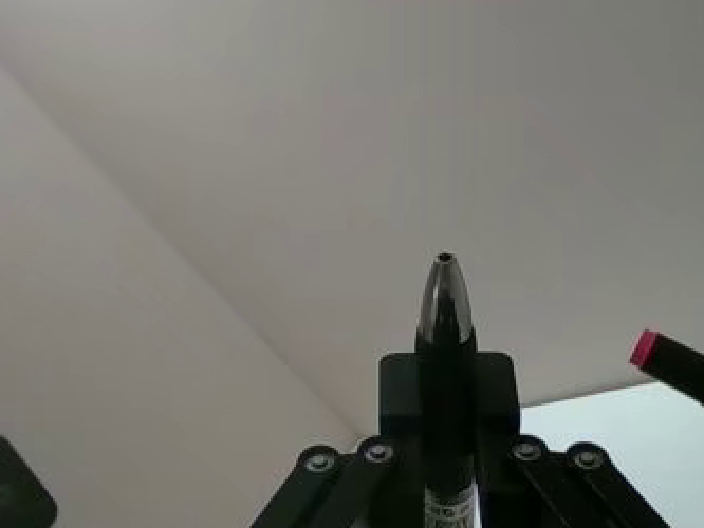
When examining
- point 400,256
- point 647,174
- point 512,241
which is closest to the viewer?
point 647,174

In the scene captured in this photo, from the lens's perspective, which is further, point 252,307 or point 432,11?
point 252,307

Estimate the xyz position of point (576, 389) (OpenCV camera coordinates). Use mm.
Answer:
(185, 103, 687)

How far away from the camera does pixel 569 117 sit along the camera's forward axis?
485mm

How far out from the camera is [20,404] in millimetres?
894

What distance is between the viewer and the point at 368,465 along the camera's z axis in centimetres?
15.2

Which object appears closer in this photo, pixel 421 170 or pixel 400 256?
pixel 421 170

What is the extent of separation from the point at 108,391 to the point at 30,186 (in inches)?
9.71

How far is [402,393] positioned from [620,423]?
479 mm

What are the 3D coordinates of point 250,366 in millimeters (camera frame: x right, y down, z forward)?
(-122, 123, 1033)

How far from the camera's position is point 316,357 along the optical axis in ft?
3.27

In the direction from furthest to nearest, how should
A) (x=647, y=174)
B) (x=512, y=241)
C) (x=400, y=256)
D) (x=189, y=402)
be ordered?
(x=189, y=402)
(x=400, y=256)
(x=512, y=241)
(x=647, y=174)

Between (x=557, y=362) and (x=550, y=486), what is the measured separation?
0.56m

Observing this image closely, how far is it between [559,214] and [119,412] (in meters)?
0.59

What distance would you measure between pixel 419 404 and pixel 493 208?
0.45 metres

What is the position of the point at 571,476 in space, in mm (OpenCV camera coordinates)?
(39, 37, 148)

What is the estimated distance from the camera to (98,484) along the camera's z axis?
915mm

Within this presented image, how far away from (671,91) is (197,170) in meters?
0.54

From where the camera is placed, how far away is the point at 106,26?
76.8 cm

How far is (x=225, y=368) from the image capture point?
3.334 ft

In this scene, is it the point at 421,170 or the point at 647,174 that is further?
the point at 421,170

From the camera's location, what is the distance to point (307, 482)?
151 mm

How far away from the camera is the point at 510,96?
0.50 metres
